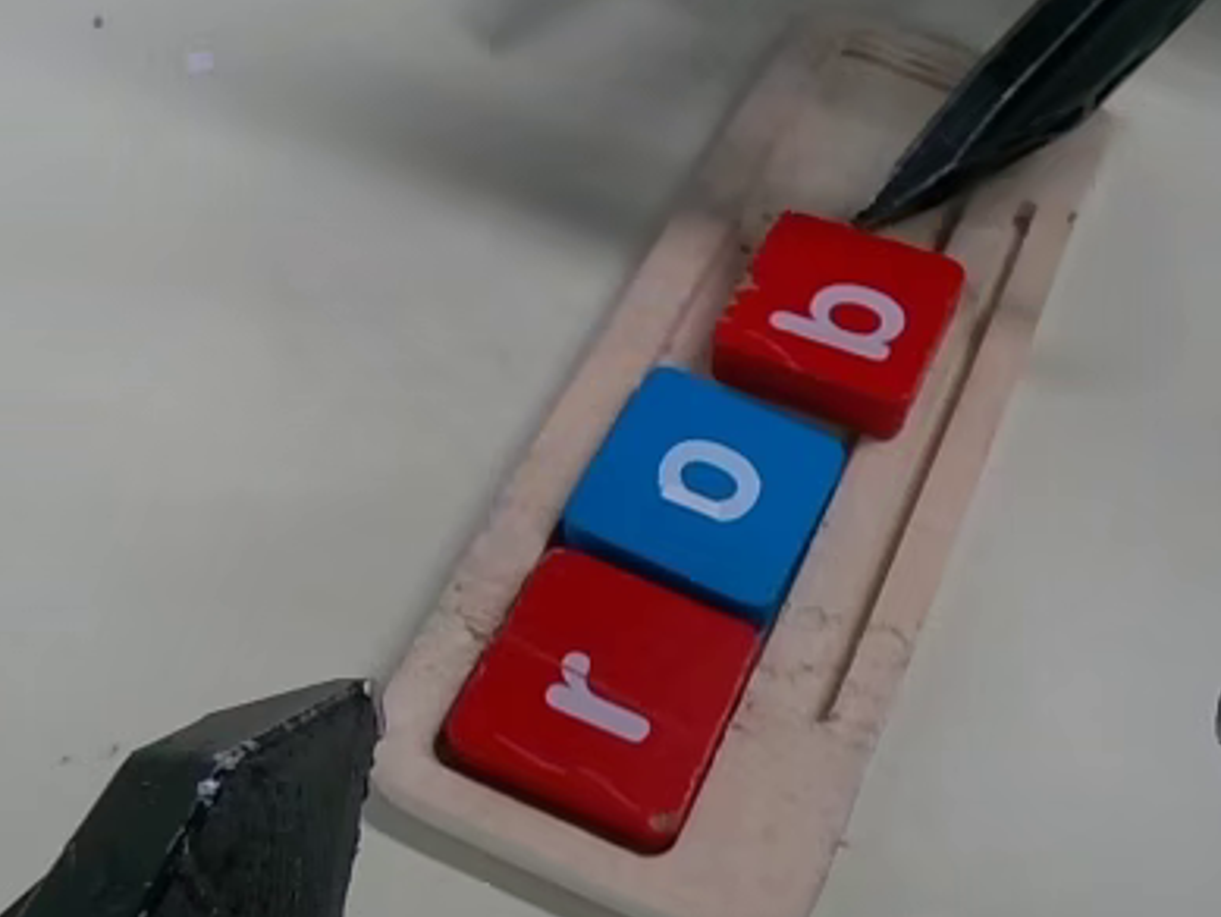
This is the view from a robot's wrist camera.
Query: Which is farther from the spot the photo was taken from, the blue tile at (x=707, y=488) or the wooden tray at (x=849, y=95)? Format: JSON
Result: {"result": "wooden tray"}
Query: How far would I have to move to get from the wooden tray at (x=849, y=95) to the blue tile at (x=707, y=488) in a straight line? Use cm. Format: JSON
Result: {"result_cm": 9.2}
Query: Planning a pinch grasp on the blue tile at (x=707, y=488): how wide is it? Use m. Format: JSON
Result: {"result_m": 0.031}
